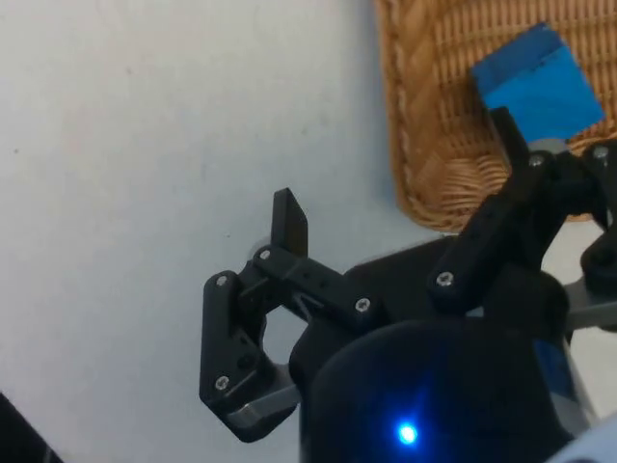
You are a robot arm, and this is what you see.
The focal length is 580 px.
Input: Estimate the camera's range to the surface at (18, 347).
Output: 54.4 centimeters, roughly.
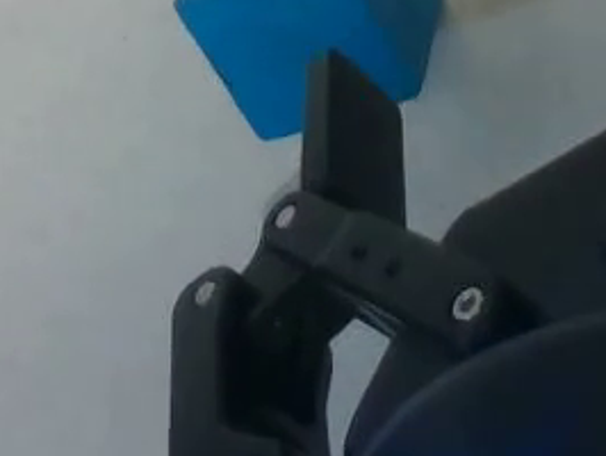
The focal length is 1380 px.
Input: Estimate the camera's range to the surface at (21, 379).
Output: 55.9 centimeters, roughly.
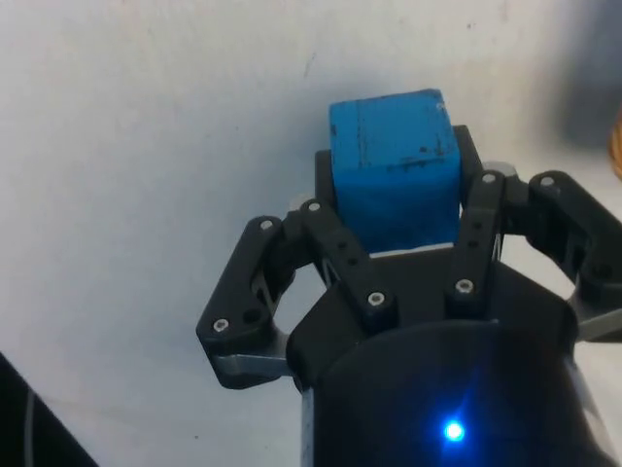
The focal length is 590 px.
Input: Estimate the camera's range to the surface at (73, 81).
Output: 32.4 centimeters, roughly.
